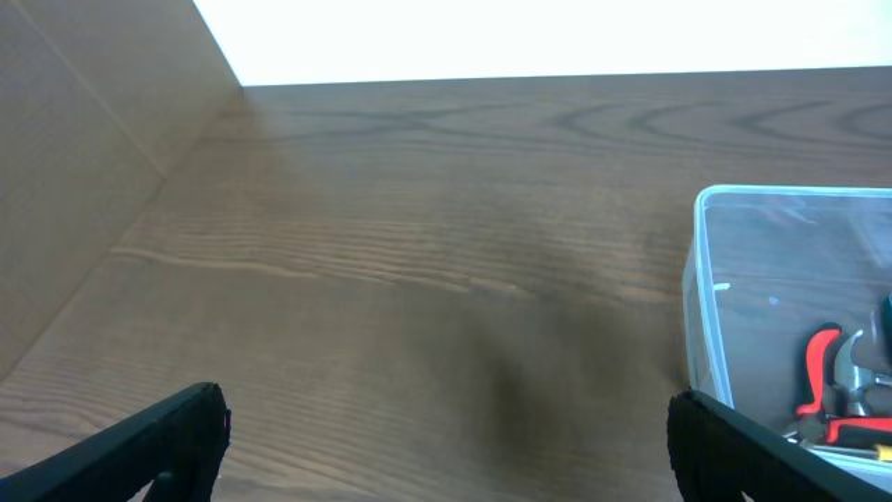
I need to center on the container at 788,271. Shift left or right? right
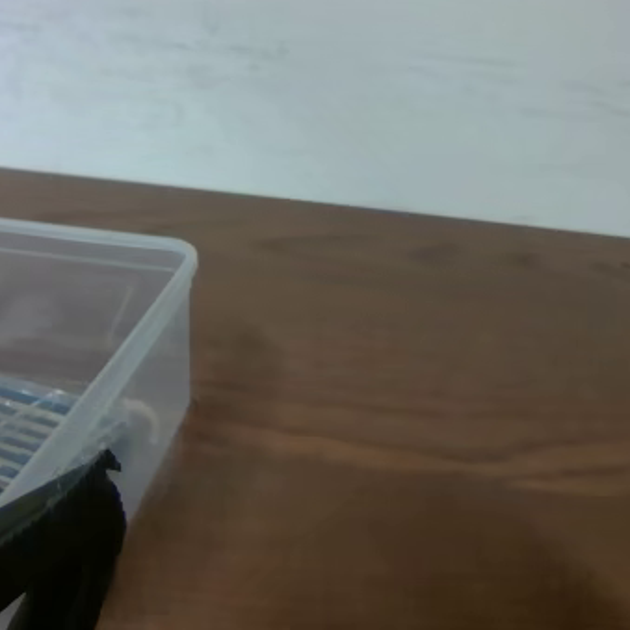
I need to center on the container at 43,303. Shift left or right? left
